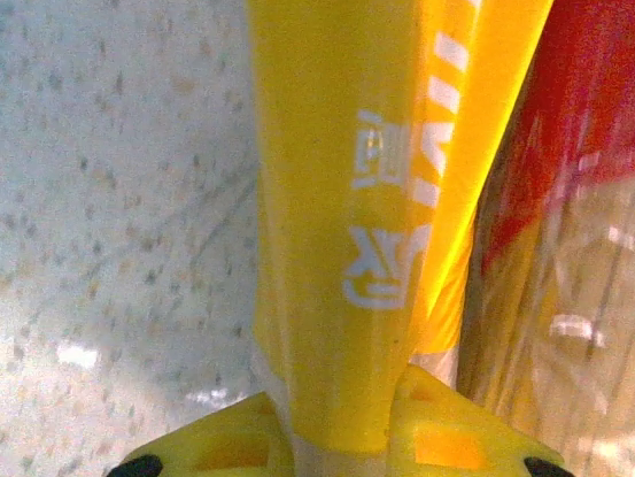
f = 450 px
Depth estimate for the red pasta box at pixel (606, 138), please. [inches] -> The depth is 3.8 inches.
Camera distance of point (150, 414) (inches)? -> Around 4.6 inches.
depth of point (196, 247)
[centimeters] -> Estimated at 11.3 centimeters.
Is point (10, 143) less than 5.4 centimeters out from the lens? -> No.
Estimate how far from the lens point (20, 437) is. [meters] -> Its depth is about 0.113 meters.
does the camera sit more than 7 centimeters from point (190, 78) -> Yes.
